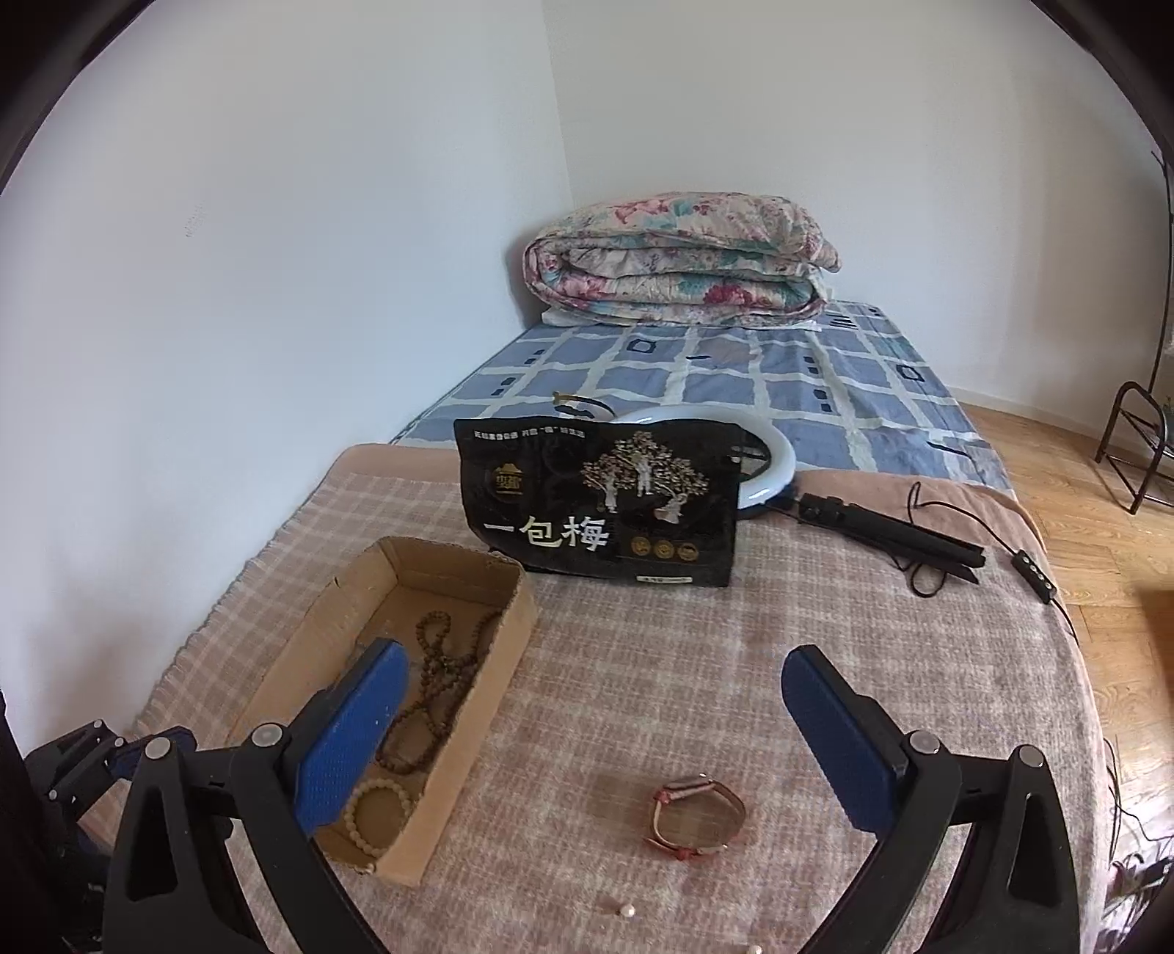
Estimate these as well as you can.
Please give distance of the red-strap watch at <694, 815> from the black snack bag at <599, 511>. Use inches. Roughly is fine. about 10 in
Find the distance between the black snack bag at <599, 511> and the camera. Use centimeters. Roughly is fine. about 37 cm
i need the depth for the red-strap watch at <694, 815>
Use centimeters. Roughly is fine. about 24 cm
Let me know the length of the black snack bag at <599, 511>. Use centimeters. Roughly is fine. about 23 cm
